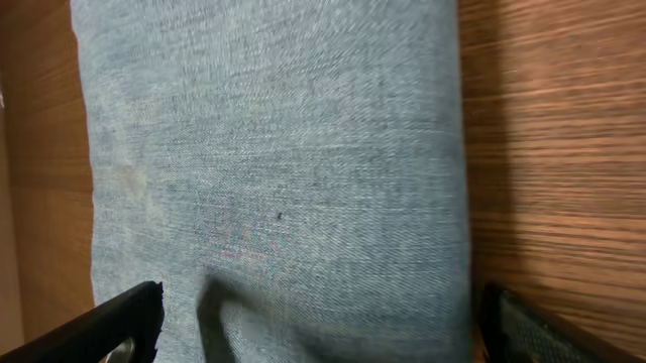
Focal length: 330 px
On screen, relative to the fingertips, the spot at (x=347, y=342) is lower.
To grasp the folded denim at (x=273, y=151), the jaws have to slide left.
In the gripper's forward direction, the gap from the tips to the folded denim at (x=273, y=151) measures 2 cm.
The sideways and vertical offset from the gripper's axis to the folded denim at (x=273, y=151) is 1 cm to the left and 4 cm up.
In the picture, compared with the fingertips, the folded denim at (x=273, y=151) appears higher.
